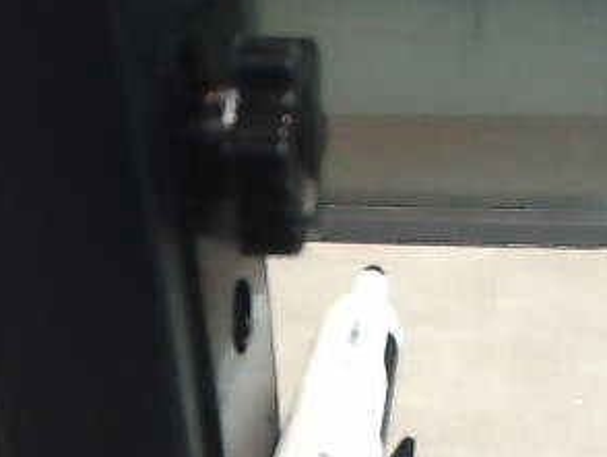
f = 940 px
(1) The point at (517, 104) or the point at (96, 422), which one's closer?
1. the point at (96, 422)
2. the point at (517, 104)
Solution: 1.
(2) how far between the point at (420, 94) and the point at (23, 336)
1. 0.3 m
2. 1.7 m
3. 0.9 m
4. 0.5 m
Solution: 2.
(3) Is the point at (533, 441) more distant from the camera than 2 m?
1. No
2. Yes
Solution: 1.
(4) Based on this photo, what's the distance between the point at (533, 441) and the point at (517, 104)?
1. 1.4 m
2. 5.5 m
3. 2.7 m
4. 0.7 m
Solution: 4.
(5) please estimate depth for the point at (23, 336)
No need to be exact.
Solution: 0.1 m.
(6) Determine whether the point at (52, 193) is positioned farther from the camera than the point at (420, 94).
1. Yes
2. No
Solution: 2.
